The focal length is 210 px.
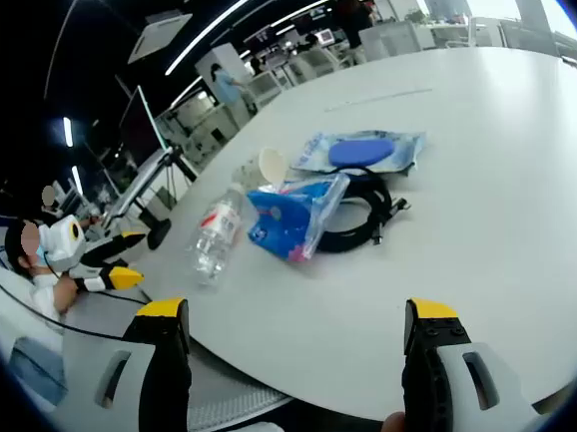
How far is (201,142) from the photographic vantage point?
4289 mm

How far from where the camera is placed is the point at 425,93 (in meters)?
0.345

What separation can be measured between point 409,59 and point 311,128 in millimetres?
626

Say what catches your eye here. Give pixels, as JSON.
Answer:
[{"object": "coiled black cable", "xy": [364, 215]}]

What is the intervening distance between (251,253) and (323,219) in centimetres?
12.5

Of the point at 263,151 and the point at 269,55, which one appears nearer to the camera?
the point at 263,151

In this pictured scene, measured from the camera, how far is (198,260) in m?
0.259

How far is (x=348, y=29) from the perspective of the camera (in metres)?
1.700

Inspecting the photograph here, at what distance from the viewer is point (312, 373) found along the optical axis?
0.140m

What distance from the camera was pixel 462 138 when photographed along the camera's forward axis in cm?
21.4

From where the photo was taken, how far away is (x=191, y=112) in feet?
13.718

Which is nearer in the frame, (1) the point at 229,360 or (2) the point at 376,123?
(1) the point at 229,360

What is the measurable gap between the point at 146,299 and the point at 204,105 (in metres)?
5.036

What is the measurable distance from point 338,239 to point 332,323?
86mm

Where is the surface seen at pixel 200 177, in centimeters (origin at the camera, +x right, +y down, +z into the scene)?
(-30.5, -13.2, 67.7)

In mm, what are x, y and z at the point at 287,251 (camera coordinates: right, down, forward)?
(-2, 40, 236)

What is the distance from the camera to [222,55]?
3667 mm

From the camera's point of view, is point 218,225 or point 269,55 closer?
point 218,225
